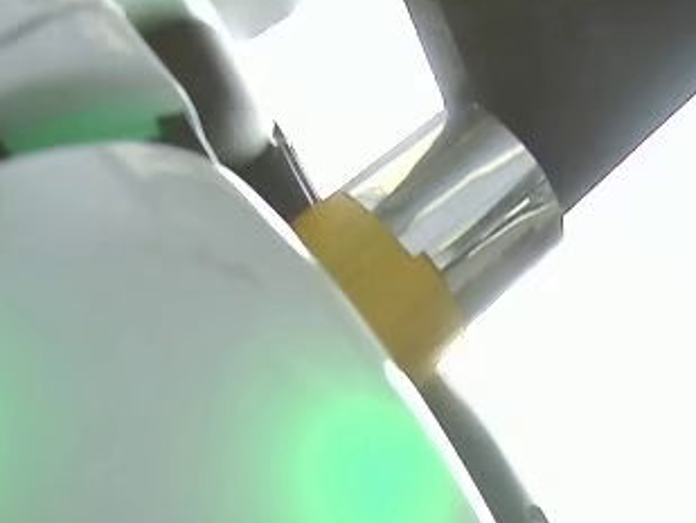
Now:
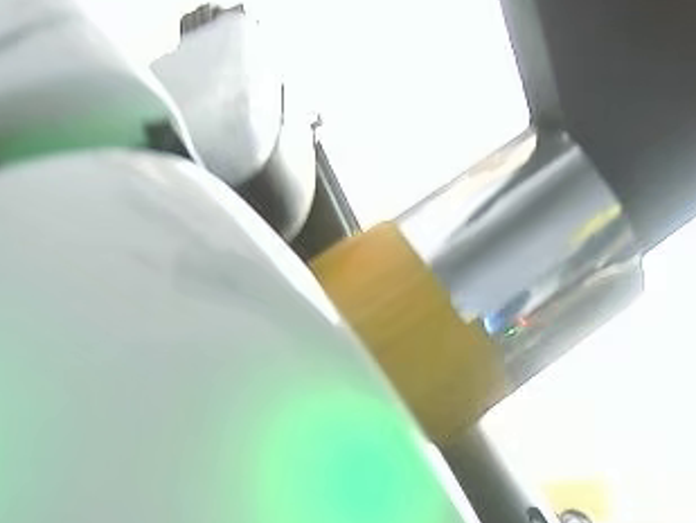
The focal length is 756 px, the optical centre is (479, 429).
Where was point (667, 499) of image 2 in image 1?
out of view
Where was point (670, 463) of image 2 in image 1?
out of view
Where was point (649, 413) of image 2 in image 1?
out of view
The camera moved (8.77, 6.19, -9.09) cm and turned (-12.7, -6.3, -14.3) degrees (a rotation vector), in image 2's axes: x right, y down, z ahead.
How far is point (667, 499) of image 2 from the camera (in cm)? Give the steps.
In image 1: out of view, so can't triangulate
Depth ≈ 71.8 cm
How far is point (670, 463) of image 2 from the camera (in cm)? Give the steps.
In image 1: out of view, so can't triangulate
Depth ≈ 67.8 cm
